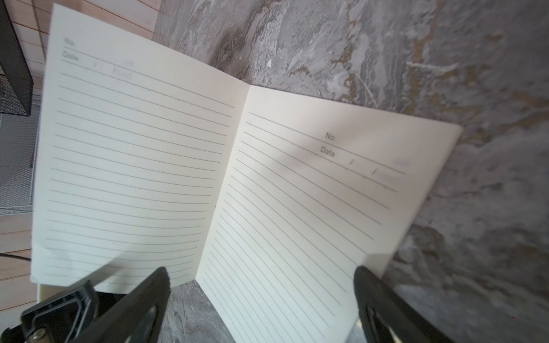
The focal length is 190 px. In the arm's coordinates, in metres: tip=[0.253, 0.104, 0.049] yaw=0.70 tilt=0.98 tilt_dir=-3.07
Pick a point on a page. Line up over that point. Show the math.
Page: at (311, 208)
Where the gripper would land: (313, 258)
Offset right in the picture: about -0.002 m
Offset up in the picture: about 0.029 m
Picture right, in the arm's axes = (cos(yaw), sin(yaw)) = (cos(0.70), sin(0.70)) = (0.765, 0.644)
Picture up, in the arm's axes = (-sin(yaw), cos(yaw)) = (-0.644, 0.765)
Move = offset right * picture right + offset up * picture up = -0.002 * (0.765, 0.644) + 0.029 * (-0.644, 0.765) = (-0.020, 0.021) m
New position = tip + move = (0.253, 0.104) + (-0.020, 0.021) = (0.233, 0.125) m
Distance to move = sqrt((-0.020)^2 + 0.021^2) = 0.029 m
Lined up already (within 0.02 m)? 0.029 >= 0.02, so no
